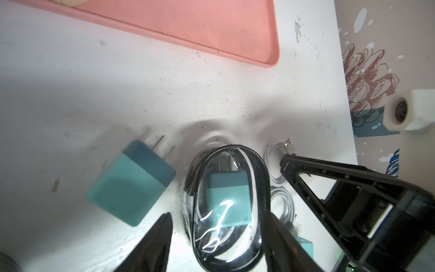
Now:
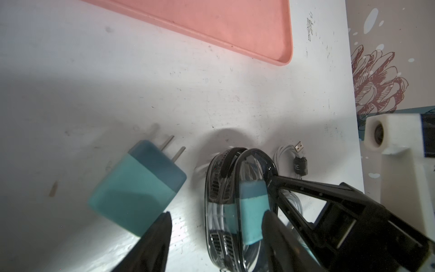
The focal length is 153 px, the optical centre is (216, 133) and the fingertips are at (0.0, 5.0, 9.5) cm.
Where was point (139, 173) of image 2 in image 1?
[132, 170]
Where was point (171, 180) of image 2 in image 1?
[162, 176]
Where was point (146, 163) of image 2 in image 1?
[138, 161]
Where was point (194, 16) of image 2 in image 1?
[182, 26]
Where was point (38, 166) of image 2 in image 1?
[41, 165]
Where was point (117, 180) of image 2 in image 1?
[113, 177]
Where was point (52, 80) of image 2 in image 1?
[52, 88]
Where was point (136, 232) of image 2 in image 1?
[131, 224]
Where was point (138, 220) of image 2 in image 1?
[132, 211]
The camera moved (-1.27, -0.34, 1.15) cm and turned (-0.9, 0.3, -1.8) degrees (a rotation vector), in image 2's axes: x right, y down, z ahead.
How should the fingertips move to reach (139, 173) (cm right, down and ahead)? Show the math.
In image 1: (132, 170)
Lens distortion: small
With the camera's turn undone = (132, 170) rotated by (0.9, -0.3, 1.8) degrees = (130, 165)
Disparity in x = 130 - 139 = -9 px, too small to triangulate
Depth by eye: about 9.4 cm
Right of the camera: about -4.7 cm
Down from the camera: about 2.3 cm
Offset = (right, down, depth) - fingertips = (-4.7, 2.3, 9.4) - (0.0, 5.0, 9.5) = (-4.7, -2.7, -0.1) cm
Between the fingers? no
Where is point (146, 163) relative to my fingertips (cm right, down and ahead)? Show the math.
In image 1: (138, 161)
Lens distortion: small
With the camera's turn undone = (138, 161) rotated by (0.9, -0.3, 1.8) degrees = (136, 156)
Disparity in x = 136 - 146 = -10 px
Pixels from centre = 136 - 216 = -80 px
Depth = (focal length * move right - pixels from centre * move ahead) / disparity = (153 * (-1.27) - (-80) * 1.15) / (-10) = (-194.31 - (-92)) / (-10) = -102.31 / (-10) = 10.2 cm
Right of the camera = (x - centre x) * depth / focal length = (146 - 216) * 10.2 / 153 = -4.7 cm
Down from the camera = (y - centre y) * depth / focal length = (163 - 133) * 10.2 / 153 = 2.0 cm
Offset = (right, down, depth) - fingertips = (-4.7, 2.0, 10.2) - (0.0, 5.0, 9.5) = (-4.7, -3.0, 0.7) cm
Between the fingers? no
